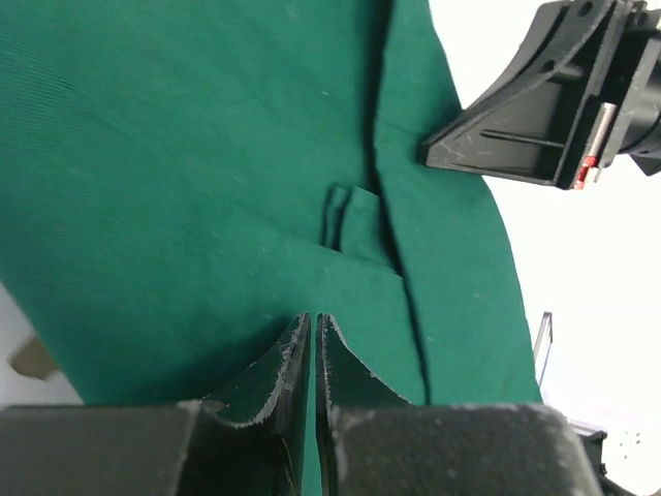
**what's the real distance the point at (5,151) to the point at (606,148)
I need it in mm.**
About 266mm, straight-line.

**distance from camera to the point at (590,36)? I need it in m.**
Maybe 0.21m.

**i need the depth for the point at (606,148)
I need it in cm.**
It's roughly 22cm from the lens.

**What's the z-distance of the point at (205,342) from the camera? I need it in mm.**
128mm.

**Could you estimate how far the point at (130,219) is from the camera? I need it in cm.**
About 11cm.

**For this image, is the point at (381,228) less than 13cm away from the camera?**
no

